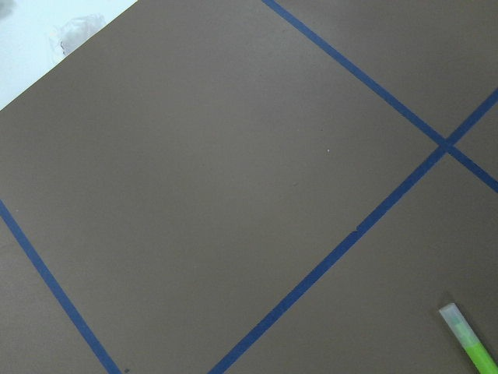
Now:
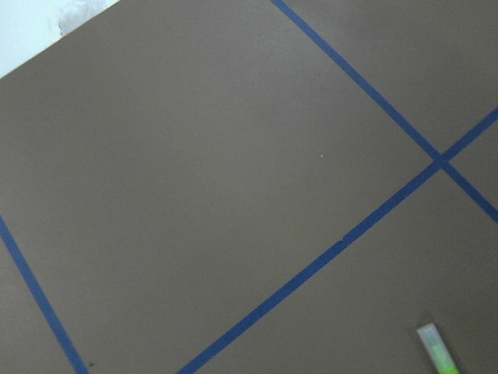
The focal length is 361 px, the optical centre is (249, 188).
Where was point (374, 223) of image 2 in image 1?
[386, 211]
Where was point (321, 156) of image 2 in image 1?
[329, 151]
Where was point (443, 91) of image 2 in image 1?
[442, 76]
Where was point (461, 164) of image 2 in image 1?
[466, 146]
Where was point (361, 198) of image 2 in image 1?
[371, 188]
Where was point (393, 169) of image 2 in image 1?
[400, 157]
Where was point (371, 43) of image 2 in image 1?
[367, 36]
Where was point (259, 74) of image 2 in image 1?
[261, 77]
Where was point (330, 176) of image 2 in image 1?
[339, 170]
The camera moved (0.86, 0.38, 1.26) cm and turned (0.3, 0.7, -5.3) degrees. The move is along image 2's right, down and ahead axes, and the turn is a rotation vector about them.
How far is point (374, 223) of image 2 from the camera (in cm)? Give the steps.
In image 1: (386, 211)
Lens distortion: small
Corrected for the turn = (386, 211) rotated by (-0.3, -0.7, 5.3) degrees = (378, 225)
Parallax in x = 378 − 374 = 4 px, too small to triangulate
Estimated depth ≈ 34.8 cm
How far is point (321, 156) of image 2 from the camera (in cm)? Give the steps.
In image 1: (329, 151)
Lens distortion: small
Corrected for the turn = (329, 151) rotated by (-0.3, -0.7, 5.3) degrees = (327, 160)
Parallax in x = 327 − 321 = 6 px, too small to triangulate
Estimated depth ≈ 36.6 cm
